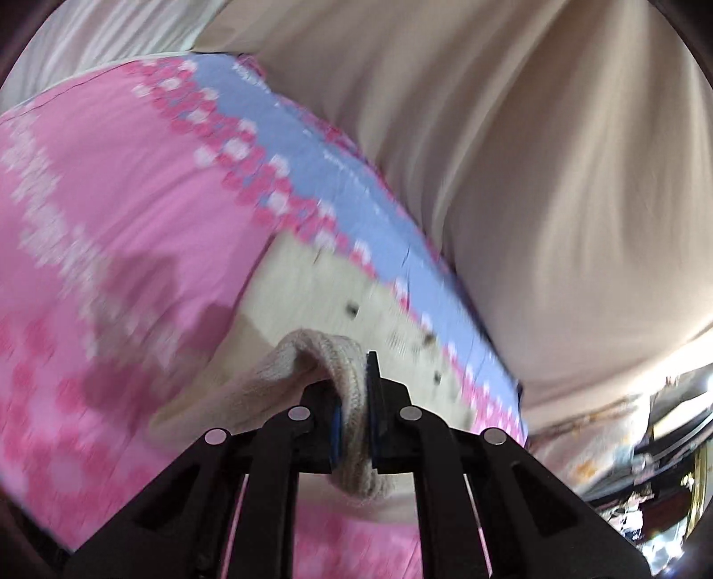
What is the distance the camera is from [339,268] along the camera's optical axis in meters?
0.374

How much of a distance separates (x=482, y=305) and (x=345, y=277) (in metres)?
0.421

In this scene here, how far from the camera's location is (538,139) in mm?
311

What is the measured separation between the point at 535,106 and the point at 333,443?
0.478m

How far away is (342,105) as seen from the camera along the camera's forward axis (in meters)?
0.445

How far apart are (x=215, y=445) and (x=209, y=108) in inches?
17.15

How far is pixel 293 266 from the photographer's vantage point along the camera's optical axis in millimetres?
318

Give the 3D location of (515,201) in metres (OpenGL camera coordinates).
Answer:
(0.282, 0.160, -0.410)

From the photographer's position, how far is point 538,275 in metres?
0.464

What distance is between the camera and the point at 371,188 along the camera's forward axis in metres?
0.539

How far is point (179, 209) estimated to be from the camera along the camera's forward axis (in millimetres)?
239

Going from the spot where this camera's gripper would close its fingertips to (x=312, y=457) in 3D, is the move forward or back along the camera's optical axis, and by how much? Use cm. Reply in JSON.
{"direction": "back", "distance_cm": 6.5}

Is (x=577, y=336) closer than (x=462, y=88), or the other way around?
(x=462, y=88)

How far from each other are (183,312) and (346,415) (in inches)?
8.07

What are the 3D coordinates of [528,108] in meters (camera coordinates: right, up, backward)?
(0.266, 0.283, -0.290)

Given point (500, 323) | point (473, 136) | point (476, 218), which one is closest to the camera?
point (473, 136)

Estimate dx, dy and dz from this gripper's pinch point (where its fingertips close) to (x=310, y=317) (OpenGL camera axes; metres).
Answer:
(-0.053, 0.004, -0.178)

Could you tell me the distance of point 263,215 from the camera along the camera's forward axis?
0.323 metres

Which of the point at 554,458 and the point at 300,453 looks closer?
the point at 300,453

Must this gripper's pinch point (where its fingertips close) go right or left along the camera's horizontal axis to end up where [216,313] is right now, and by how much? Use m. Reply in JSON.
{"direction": "left", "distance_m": 0.137}

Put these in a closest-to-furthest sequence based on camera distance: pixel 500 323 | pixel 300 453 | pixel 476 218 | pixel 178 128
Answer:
pixel 300 453
pixel 178 128
pixel 476 218
pixel 500 323

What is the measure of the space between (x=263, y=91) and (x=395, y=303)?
1.540 ft

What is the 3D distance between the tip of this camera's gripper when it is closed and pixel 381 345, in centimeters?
25.3

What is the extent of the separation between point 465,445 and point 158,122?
42.5 cm

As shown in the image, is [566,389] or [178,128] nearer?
[178,128]

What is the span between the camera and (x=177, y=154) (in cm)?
24.7

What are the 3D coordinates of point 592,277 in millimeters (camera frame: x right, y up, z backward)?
(500, 29, -421)
